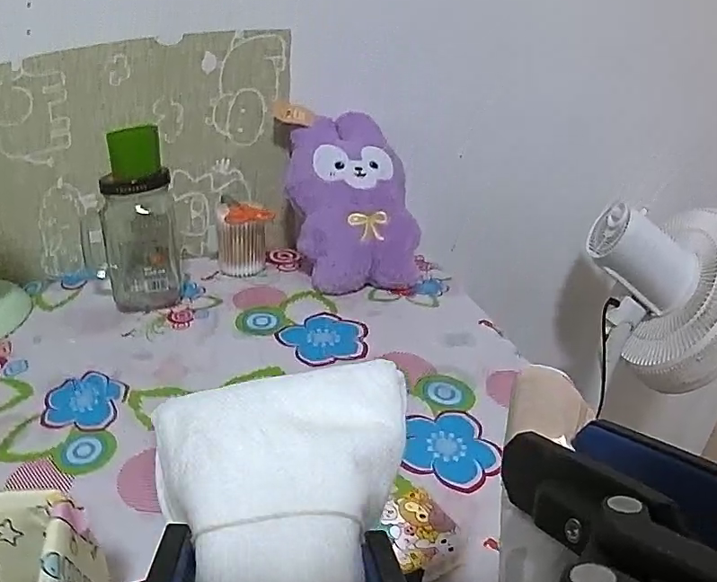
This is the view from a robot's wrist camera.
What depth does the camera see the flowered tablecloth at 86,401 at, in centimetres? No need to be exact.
41 cm.
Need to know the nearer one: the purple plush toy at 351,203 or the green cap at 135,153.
The green cap.
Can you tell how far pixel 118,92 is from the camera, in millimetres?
583 mm.
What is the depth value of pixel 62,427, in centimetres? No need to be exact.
37 cm.
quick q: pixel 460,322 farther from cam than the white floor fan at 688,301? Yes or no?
No.
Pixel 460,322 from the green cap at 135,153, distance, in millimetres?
362 mm.
